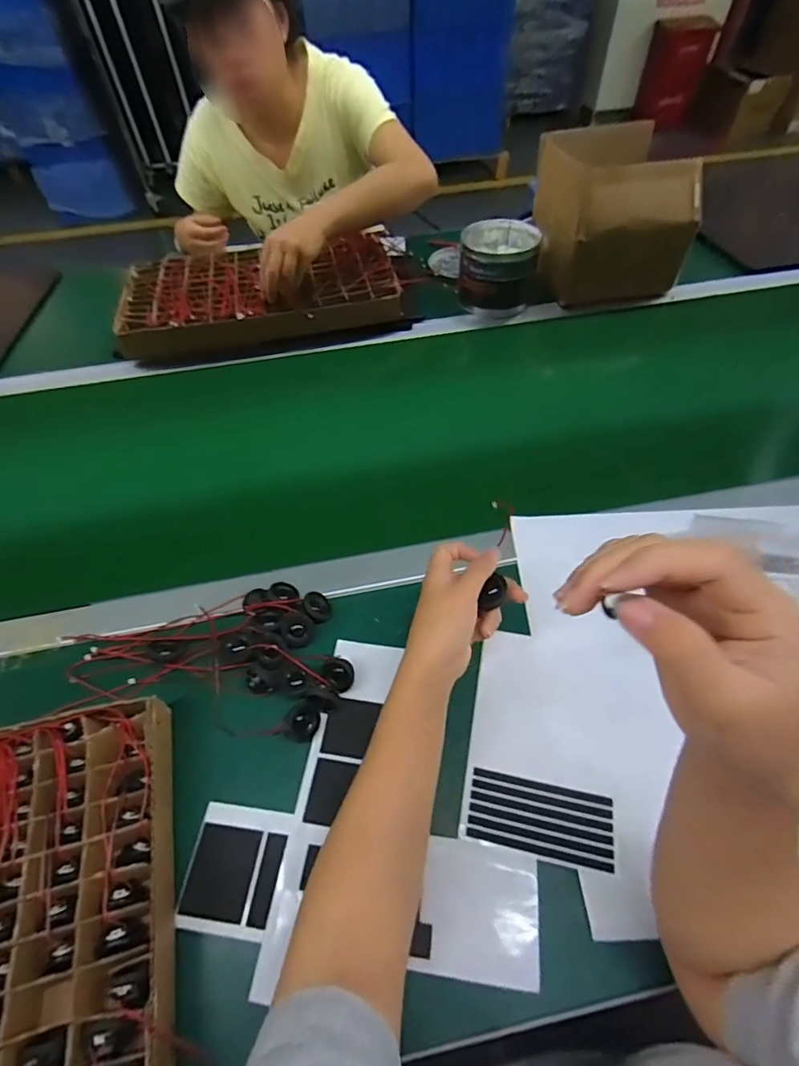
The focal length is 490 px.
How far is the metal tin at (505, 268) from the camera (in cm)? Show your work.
Opposite edges: (498, 218), (498, 318)
True span ≈ 16.6 cm
Apparent span = 318 - 218 = 100 px
Distance from the camera = focal length * true span / apparent span = 490 * 16.6 / 100 = 81.3 cm
